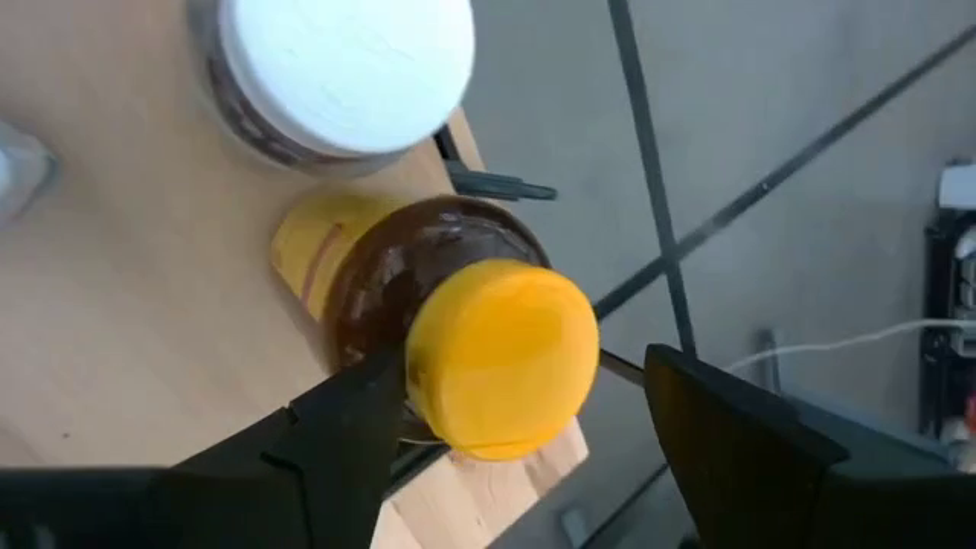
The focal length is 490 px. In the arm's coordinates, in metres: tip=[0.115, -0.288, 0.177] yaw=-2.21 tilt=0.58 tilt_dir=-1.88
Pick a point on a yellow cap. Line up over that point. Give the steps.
Yellow cap: pixel (505, 360)
Going straight down, the gripper lands at: (514, 354)
Gap right in the image ≈ -0.002 m
Gap up in the image ≈ -0.002 m
Image right, in the arm's axes = (cos(yaw), sin(yaw)) = (cos(-2.21), sin(-2.21)) = (-0.597, -0.803)
Image up, in the arm's axes = (-sin(yaw), cos(yaw)) = (0.803, -0.597)
Move = gap right * image right + gap up * image up = -0.002 * (-0.597, -0.803) + (-0.002) * (0.803, -0.597) = (0.000, 0.003) m
Goal = tip + move = (0.115, -0.288) + (0.000, 0.003) = (0.115, -0.285) m
Distance to move = sqrt(0.000^2 + 0.003^2) = 0.003 m
Lined up before the move (within 0.02 m)? 0.003 < 0.02, so yes
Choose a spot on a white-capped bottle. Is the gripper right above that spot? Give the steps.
White-capped bottle: pixel (343, 69)
Going straight down, the gripper lands at: (514, 354)
Gap right in the image ≈ -0.033 m
Gap up in the image ≈ 0.061 m
Image right, in the arm's axes = (cos(yaw), sin(yaw)) = (cos(-2.21), sin(-2.21)) = (-0.597, -0.803)
Image up, in the arm's axes = (-sin(yaw), cos(yaw)) = (0.803, -0.597)
Move = gap right * image right + gap up * image up = -0.033 * (-0.597, -0.803) + 0.061 * (0.803, -0.597) = (0.069, -0.010) m
Goal = tip + move = (0.115, -0.288) + (0.069, -0.010) = (0.184, -0.298) m
Distance to move = sqrt(0.069^2 + (-0.010)^2) = 0.070 m
Lined up (within 0.02 m)? 0.070 >= 0.02, so no
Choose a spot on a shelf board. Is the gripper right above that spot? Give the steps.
Shelf board: pixel (139, 305)
Going straight down, the gripper lands at: (514, 354)
Gap right in the image ≈ -0.080 m
Gap up in the image ≈ -0.007 m, ignoring height (the point only appears above the landing spot because of the viewpoint)
Image right, in the arm's axes = (cos(yaw), sin(yaw)) = (cos(-2.21), sin(-2.21)) = (-0.597, -0.803)
Image up, in the arm's axes = (-sin(yaw), cos(yaw)) = (0.803, -0.597)
Move = gap right * image right + gap up * image up = -0.080 * (-0.597, -0.803) + (-0.007) * (0.803, -0.597) = (0.042, 0.068) m
Goal = tip + move = (0.115, -0.288) + (0.042, 0.068) = (0.157, -0.220) m
Distance to move = sqrt(0.042^2 + 0.068^2) = 0.080 m
Lined up (within 0.02 m)? 0.080 >= 0.02, so no
